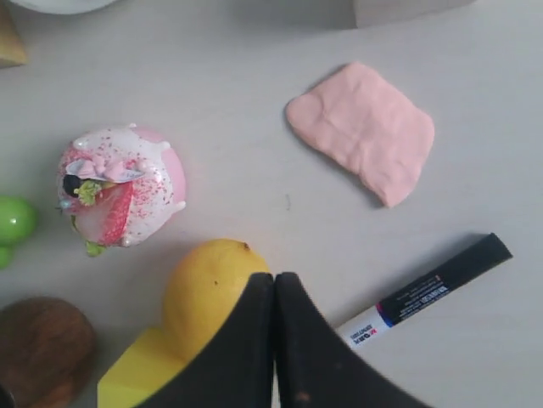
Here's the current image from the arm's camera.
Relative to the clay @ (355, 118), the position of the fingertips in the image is lower.
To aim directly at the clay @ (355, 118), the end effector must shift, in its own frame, up.
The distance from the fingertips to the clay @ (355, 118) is 5.4 inches.
